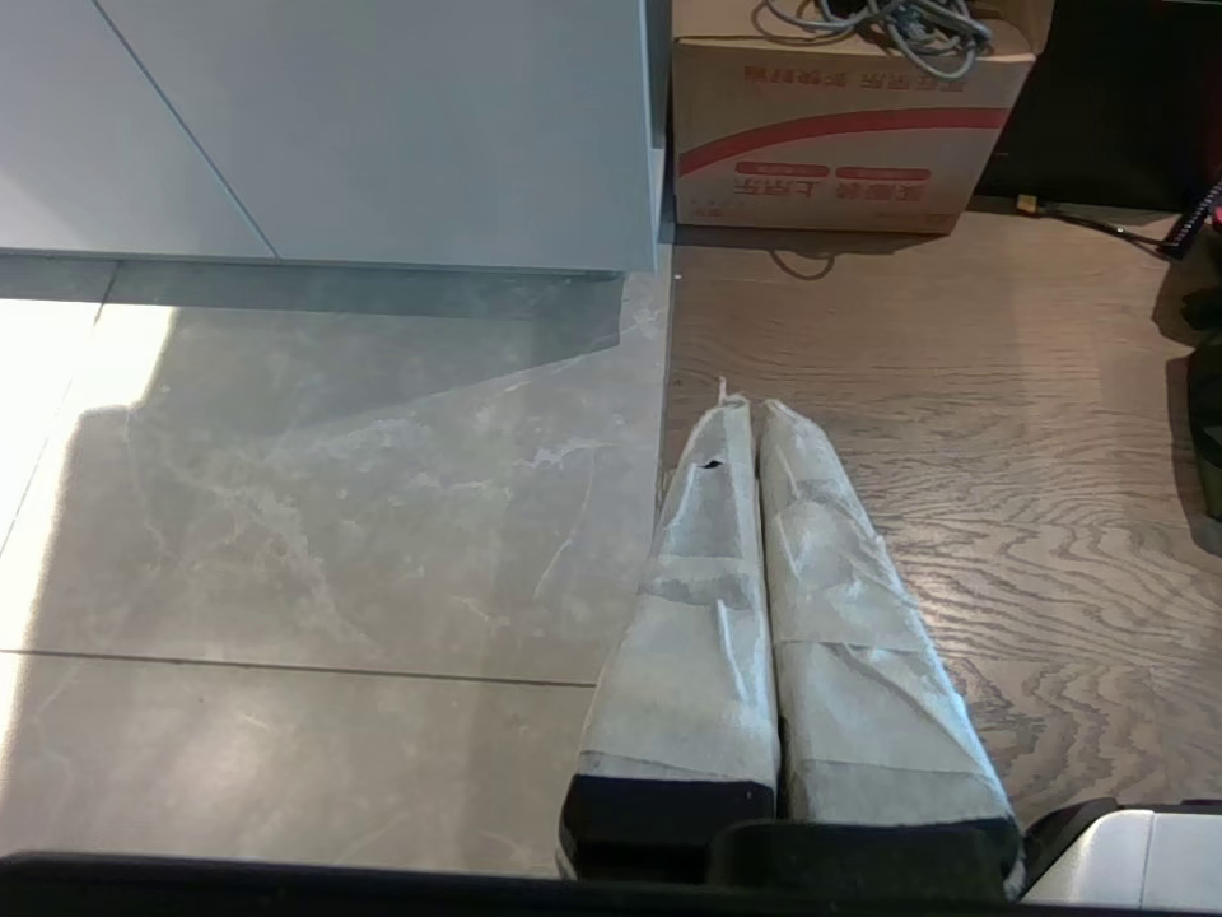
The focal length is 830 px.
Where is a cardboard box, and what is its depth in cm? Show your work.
Position in the image: (829, 142)
Edges: (675, 116), (1006, 116)
Size in the image = 1006 - 675 = 331 px
Actual size ≈ 30.3 cm
Depth = focal length · actual size / size in the image = 830 · 30.3 / 331 = 76.0 cm
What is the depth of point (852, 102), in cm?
74.2
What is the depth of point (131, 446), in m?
0.808
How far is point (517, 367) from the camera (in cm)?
84.4
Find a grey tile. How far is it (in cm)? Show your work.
Position in the image: (343, 492)
Edges: (58, 434), (654, 469)
Size in the image = √((654 - 58)² + (469 - 434)²) = 597 px
Actual size ≈ 59.2 cm
Depth = focal length · actual size / size in the image = 830 · 59.2 / 597 = 82.3 cm
